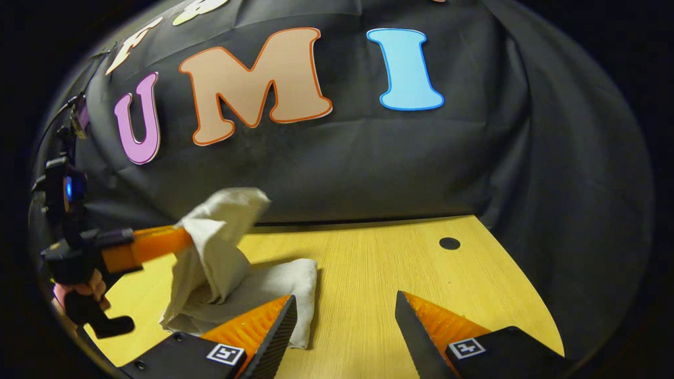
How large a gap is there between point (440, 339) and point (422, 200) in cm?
50.1

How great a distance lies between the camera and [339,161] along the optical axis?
0.491m

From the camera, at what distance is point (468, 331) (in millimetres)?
70

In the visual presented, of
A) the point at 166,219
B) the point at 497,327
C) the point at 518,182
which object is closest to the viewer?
the point at 497,327

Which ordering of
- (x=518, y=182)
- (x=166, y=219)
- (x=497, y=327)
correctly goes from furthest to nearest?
(x=166, y=219) → (x=518, y=182) → (x=497, y=327)

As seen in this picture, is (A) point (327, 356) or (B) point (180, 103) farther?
(B) point (180, 103)

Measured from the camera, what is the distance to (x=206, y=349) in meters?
0.052

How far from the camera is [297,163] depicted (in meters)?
0.493

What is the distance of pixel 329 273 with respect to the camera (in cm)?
40.1

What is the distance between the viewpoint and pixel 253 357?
59 millimetres

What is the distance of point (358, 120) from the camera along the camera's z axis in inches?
18.05

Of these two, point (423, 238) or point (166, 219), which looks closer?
point (423, 238)

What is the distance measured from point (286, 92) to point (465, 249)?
22.87 inches

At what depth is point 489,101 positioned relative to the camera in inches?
16.78

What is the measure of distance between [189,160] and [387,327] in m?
0.615

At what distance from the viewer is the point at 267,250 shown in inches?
19.65

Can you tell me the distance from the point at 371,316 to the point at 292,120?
0.469m

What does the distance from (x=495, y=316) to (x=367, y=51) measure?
2.188ft

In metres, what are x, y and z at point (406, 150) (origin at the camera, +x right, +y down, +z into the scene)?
(0.163, -0.108, 0.479)

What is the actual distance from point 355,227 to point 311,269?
240mm

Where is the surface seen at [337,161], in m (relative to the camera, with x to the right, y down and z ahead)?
(0.000, -0.074, 0.492)

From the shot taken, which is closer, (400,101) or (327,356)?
(327,356)

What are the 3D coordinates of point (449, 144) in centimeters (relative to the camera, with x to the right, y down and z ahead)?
(28.0, -13.5, 46.9)
